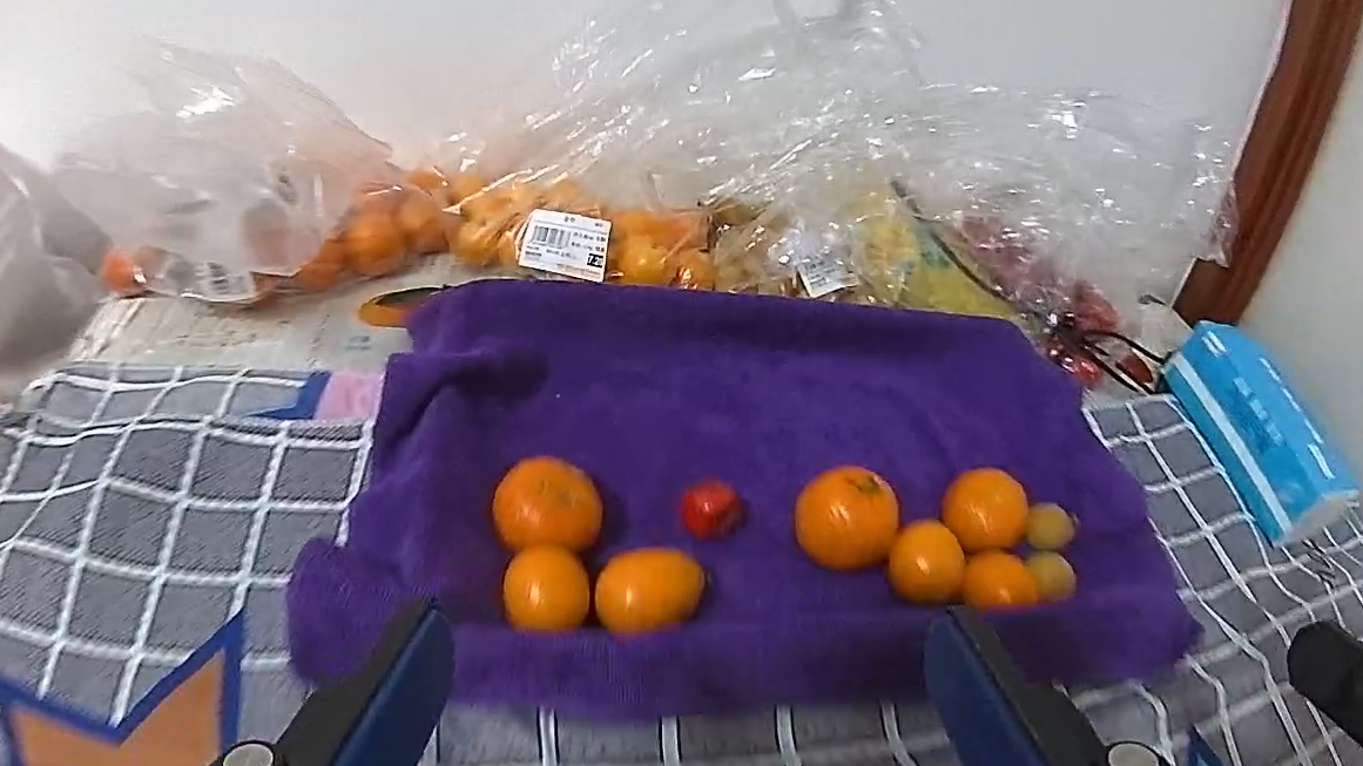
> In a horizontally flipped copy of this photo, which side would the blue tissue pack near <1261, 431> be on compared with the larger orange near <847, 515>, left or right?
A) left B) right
A) left
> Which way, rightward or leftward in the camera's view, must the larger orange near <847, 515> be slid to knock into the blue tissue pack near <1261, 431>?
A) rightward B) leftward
A) rightward
